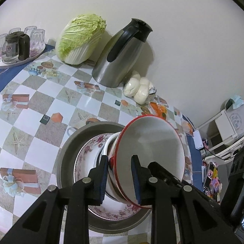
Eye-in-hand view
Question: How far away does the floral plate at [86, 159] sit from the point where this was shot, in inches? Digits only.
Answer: 7.9

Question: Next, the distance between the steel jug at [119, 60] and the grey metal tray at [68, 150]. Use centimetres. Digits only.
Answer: 31.9

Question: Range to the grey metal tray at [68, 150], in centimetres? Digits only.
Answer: 17.2

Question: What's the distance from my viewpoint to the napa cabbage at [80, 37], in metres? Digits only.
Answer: 0.275

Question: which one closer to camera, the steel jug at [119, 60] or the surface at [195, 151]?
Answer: steel jug at [119, 60]

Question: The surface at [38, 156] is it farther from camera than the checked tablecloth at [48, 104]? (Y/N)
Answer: N.

